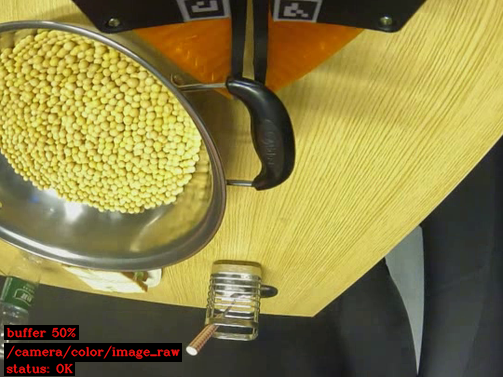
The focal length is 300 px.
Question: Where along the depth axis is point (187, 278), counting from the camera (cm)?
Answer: 44.9 centimetres

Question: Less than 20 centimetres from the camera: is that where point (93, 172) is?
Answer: Nope

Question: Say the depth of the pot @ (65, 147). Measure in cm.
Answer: 22.4 centimetres

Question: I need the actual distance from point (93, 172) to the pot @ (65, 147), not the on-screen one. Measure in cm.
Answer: 4.0 centimetres

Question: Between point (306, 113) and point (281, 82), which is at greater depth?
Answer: Point (306, 113)

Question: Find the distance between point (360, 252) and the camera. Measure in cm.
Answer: 35.0 centimetres

